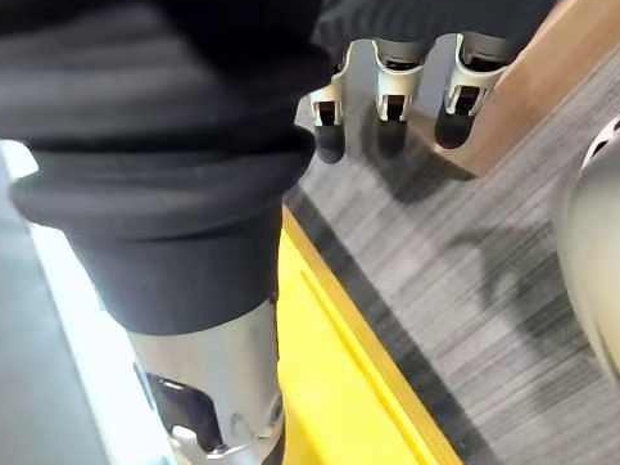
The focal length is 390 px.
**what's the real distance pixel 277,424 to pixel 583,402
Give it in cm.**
~59.8 centimeters

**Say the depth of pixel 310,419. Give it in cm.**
~51.9 centimeters

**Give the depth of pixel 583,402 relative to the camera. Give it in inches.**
~19.9 inches

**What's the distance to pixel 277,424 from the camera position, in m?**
~0.084 meters

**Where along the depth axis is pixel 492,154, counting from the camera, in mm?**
~554 millimeters

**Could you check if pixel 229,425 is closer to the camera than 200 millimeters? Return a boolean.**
True

